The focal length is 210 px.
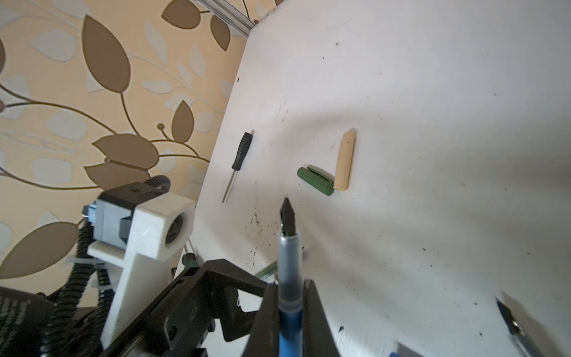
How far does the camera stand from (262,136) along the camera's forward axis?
390mm

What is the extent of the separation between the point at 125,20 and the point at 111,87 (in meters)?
0.154

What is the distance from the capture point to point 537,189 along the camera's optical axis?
11.8 cm

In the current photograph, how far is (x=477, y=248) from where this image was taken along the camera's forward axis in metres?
0.132

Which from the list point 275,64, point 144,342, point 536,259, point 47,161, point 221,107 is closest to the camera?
point 536,259

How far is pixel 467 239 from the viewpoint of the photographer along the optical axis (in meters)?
0.136

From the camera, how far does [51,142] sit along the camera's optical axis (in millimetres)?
477

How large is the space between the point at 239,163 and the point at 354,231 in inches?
11.18

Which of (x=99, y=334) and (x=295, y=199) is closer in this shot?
(x=99, y=334)

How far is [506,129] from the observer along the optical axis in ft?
0.437

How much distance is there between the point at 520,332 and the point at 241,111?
505 mm

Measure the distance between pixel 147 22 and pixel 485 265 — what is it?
0.746 metres

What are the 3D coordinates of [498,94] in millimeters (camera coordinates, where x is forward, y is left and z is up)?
(140, -144, 53)

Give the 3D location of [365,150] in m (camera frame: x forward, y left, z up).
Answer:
(0.212, -0.080, 0.026)

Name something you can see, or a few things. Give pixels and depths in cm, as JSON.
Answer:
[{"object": "blue pen", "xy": [288, 268], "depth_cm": 9.1}]

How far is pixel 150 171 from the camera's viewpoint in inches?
23.23

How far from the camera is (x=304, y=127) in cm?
29.9

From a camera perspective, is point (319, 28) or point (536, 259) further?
point (319, 28)
